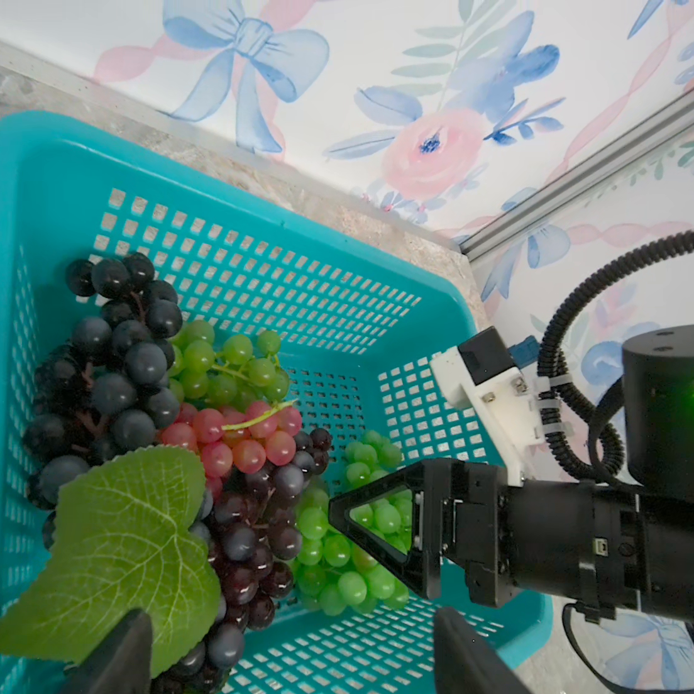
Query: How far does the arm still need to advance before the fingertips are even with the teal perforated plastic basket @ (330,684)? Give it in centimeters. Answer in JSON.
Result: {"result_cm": 6.4}
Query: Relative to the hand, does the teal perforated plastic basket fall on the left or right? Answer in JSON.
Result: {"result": "right"}
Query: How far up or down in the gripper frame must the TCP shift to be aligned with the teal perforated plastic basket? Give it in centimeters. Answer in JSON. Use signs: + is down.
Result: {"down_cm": 13.4}
